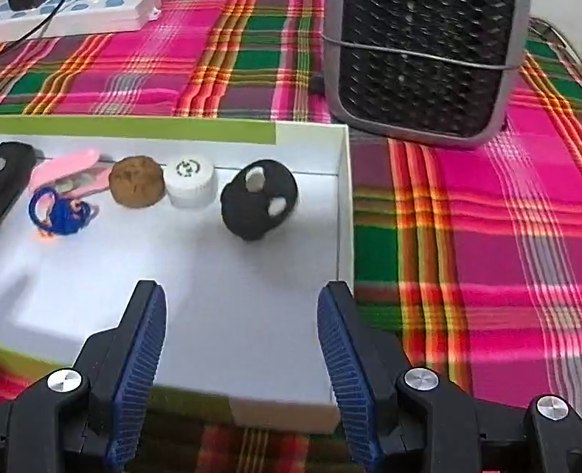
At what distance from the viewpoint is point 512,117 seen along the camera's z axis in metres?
0.299

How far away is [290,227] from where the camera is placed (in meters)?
0.225

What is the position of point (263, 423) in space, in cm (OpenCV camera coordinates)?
(-0.8, 6.8, 15.5)

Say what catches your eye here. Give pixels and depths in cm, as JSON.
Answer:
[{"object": "black honeycomb grille", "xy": [425, 30], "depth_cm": 21.2}, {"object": "tabletop", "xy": [536, 246], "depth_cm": 22.1}]

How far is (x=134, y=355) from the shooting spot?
8.9 cm

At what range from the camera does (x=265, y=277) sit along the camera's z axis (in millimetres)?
207

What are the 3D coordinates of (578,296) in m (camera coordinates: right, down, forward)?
(0.149, 0.035, 0.200)

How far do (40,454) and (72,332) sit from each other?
5.44 inches

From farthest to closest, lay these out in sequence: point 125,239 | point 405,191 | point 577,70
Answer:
point 577,70 → point 405,191 → point 125,239

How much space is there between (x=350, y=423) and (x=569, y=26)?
25.40 inches

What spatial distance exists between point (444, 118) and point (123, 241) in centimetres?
18.8

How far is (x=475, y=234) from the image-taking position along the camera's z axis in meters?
0.226

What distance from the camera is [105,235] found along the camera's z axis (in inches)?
8.68

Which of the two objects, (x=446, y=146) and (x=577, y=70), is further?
(x=577, y=70)

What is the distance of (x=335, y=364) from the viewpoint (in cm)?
10.4

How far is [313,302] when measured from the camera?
19.9 centimetres

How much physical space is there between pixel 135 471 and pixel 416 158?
0.716 ft

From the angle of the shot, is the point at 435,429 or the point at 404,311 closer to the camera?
the point at 435,429
